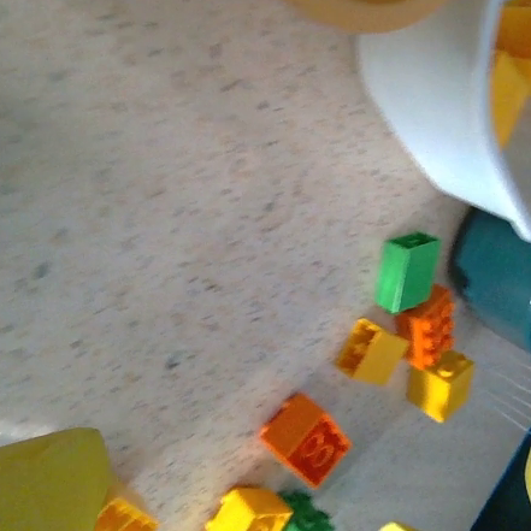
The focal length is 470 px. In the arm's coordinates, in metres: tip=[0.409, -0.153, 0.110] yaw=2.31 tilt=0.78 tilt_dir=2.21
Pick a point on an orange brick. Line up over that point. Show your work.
Orange brick: at (305, 438)
Where the gripper would land: (110, 277)
Error right in the image ≈ 0.065 m
Error up in the image ≈ -0.112 m
Image right, in the arm's axes = (cos(yaw), sin(yaw)) = (cos(2.31), sin(2.31)) = (-0.674, 0.739)
Image up, in the arm's axes = (-sin(yaw), cos(yaw)) = (-0.739, -0.674)
Move = error right × image right + error up × image up = 0.065 × (-0.674, 0.739) + (-0.112) × (-0.739, -0.674) = (0.039, 0.124) m
New position = tip + move = (0.409, -0.153) + (0.039, 0.124) = (0.448, -0.029) m
Distance to move = √(0.039² + 0.124²) = 0.130 m
Lined up already (within 0.02 m)? 0.130 ≥ 0.02, so no
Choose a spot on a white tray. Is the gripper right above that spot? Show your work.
White tray: at (423, 71)
Where the gripper would land: (110, 277)
Error right in the image ≈ 0.100 m
Error up in the image ≈ 0.058 m
Image right, in the arm's axes = (cos(yaw), sin(yaw)) = (cos(2.31), sin(2.31)) = (-0.674, 0.739)
Image up, in the arm's axes = (-sin(yaw), cos(yaw)) = (-0.739, -0.674)
Move = error right × image right + error up × image up = 0.100 × (-0.674, 0.739) + 0.058 × (-0.739, -0.674) = (-0.110, 0.035) m
New position = tip + move = (0.409, -0.153) + (-0.110, 0.035) = (0.299, -0.118) m
Distance to move = √((-0.110)² + 0.035²) = 0.115 m
Lined up (within 0.02 m)? 0.115 ≥ 0.02, so no
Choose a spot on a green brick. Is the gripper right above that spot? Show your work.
Green brick: at (409, 255)
Where the gripper would land: (110, 277)
Error right in the image ≈ 0.143 m
Error up in the image ≈ -0.037 m, ignoring height (the point only appears above the landing spot because of the viewpoint)
Image right, in the arm's axes = (cos(yaw), sin(yaw)) = (cos(2.31), sin(2.31)) = (-0.674, 0.739)
Image up, in the arm's axes = (-sin(yaw), cos(yaw)) = (-0.739, -0.674)
Move = error right × image right + error up × image up = 0.143 × (-0.674, 0.739) + (-0.037) × (-0.739, -0.674) = (-0.069, 0.131) m
New position = tip + move = (0.409, -0.153) + (-0.069, 0.131) = (0.340, -0.022) m
Distance to move = √((-0.069)² + 0.131²) = 0.148 m
Lined up (within 0.02 m)? 0.148 ≥ 0.02, so no
